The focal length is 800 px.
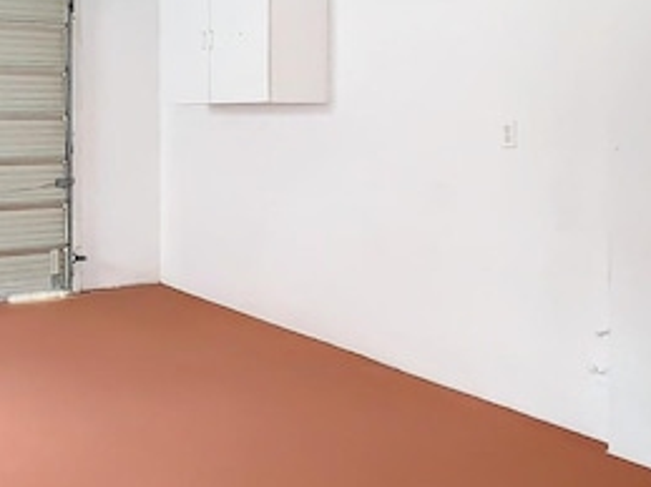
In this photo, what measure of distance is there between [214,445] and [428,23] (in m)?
2.29

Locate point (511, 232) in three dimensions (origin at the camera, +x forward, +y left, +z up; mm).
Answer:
(3848, -804, 70)

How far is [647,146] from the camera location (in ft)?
10.5

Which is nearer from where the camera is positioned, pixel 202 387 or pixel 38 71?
pixel 202 387

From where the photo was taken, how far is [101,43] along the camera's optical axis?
19.8ft

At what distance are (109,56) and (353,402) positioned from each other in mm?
3604

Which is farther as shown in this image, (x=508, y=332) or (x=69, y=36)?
(x=69, y=36)

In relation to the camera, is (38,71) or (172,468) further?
(38,71)

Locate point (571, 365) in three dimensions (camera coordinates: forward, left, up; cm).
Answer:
(370, -99, -49)

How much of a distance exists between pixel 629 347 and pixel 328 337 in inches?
75.7

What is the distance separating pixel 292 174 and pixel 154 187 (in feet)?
6.00

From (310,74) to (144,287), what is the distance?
2.59 metres

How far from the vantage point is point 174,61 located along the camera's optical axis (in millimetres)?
5593

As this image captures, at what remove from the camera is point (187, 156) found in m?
6.14

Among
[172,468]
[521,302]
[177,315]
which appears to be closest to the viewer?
[172,468]

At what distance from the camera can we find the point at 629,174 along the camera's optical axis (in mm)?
3265

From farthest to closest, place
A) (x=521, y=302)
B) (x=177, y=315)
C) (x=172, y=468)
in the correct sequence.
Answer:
(x=177, y=315) > (x=521, y=302) > (x=172, y=468)

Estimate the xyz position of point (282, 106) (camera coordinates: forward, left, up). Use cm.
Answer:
(510, 29, 88)

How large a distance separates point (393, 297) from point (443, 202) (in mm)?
639

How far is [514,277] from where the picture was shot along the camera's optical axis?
387 cm

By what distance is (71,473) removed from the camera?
117 inches

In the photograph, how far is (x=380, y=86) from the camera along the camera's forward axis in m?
4.40

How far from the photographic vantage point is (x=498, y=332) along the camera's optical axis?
13.0 ft
